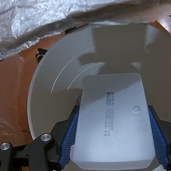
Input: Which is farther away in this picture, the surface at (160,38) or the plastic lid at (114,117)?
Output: the surface at (160,38)
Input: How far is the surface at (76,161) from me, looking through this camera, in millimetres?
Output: roughly 80 millimetres
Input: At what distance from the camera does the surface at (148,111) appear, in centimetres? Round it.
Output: roughly 10 centimetres
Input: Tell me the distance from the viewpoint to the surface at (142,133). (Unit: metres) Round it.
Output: roughly 0.08 metres
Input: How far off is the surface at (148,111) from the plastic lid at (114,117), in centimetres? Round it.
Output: roughly 3 centimetres
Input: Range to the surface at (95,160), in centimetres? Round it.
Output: roughly 8 centimetres
